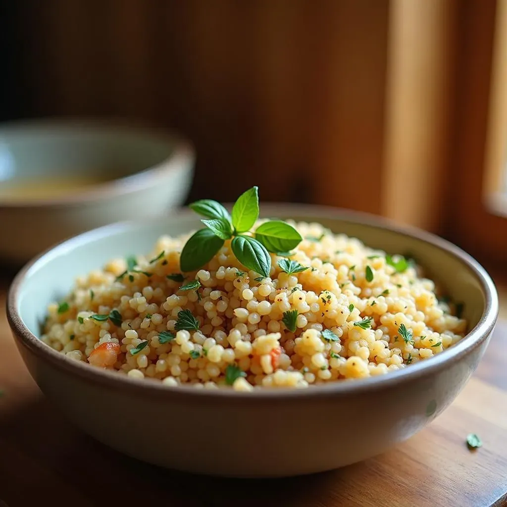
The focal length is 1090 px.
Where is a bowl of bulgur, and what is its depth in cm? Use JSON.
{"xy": [252, 339], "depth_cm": 39.8}
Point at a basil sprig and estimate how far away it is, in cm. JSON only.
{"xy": [238, 235], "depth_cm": 43.8}
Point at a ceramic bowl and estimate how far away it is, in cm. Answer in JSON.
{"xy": [267, 410], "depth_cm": 35.4}
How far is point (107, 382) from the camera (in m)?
0.367
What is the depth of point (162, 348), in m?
0.399
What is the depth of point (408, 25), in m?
0.566
